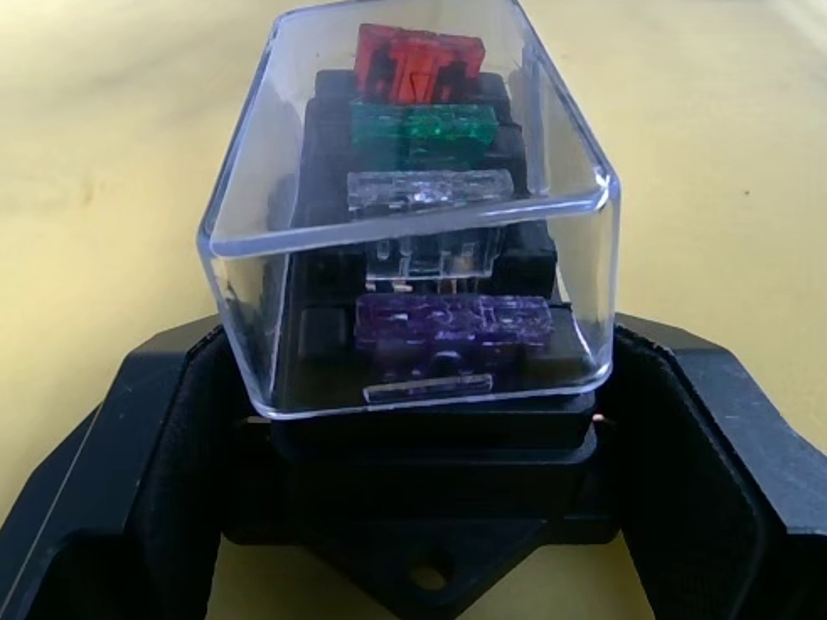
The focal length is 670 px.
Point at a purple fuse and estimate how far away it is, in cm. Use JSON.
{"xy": [443, 339], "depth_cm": 6.9}
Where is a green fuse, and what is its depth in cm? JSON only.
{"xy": [400, 137], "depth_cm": 8.5}
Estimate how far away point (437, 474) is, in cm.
7.2
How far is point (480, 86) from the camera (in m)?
0.097
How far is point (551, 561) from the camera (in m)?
0.085
